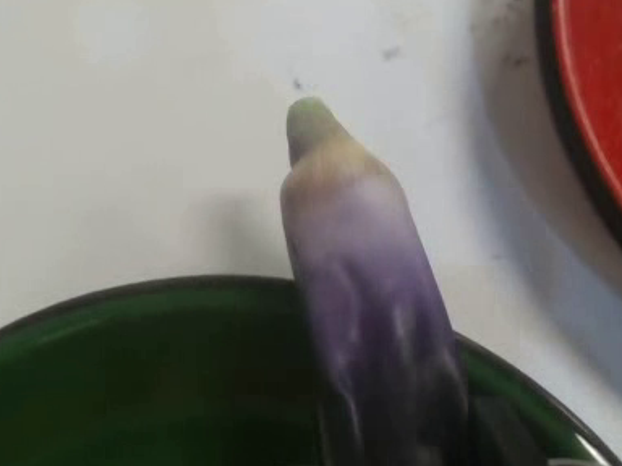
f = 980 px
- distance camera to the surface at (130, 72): 28.9 cm
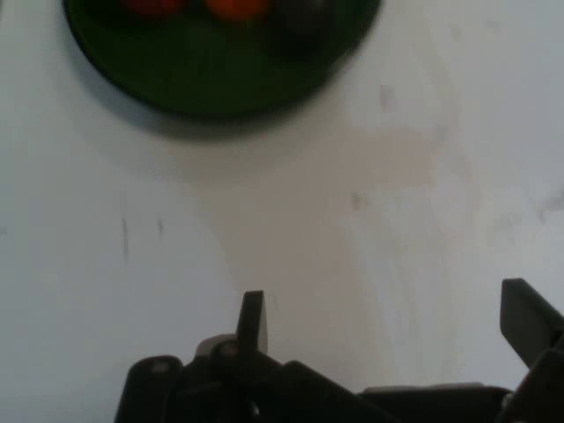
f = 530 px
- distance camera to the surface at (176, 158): 36.3 cm
